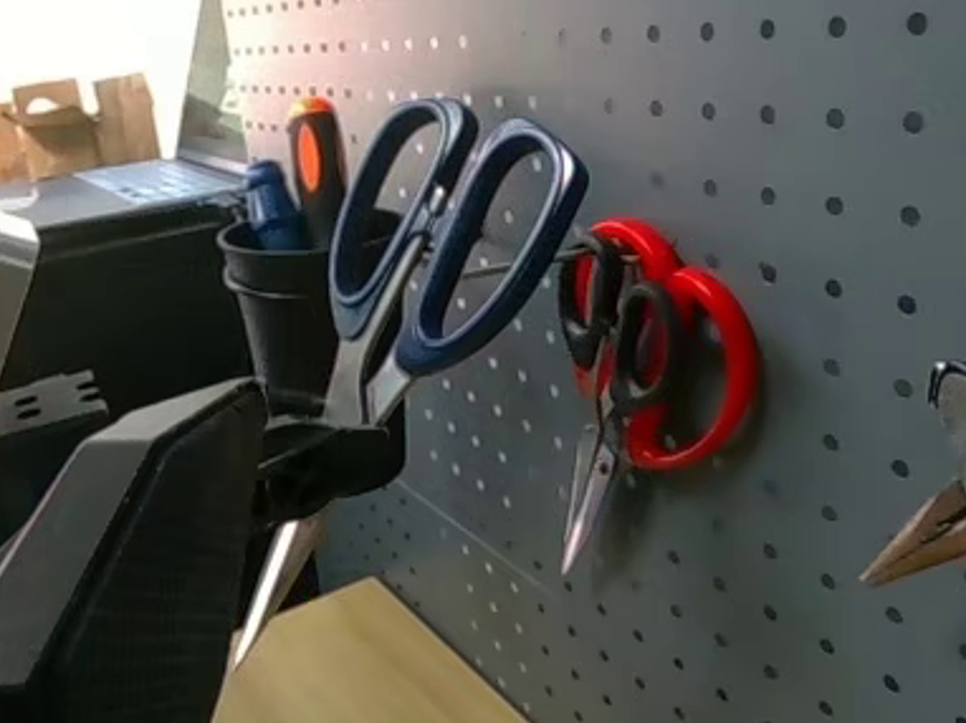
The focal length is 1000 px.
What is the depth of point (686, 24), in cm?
30.3
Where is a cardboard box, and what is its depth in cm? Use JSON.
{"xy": [41, 135], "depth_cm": 136.8}
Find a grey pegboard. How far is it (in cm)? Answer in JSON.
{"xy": [896, 173], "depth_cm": 25.4}
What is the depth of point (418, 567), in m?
0.609
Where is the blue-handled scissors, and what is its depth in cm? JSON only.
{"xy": [350, 400], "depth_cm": 29.1}
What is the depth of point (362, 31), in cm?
49.3
